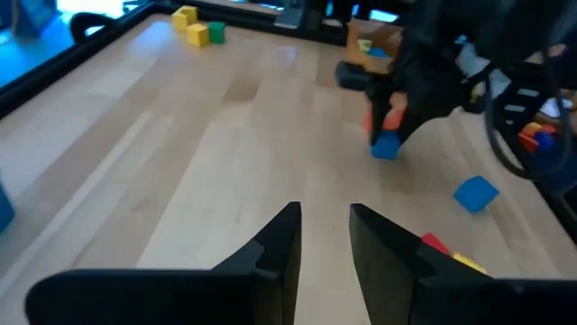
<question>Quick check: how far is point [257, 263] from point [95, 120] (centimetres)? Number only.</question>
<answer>40.8</answer>
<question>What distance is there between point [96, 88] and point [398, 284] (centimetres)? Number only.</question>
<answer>49.7</answer>
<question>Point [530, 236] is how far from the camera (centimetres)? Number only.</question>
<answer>33.6</answer>
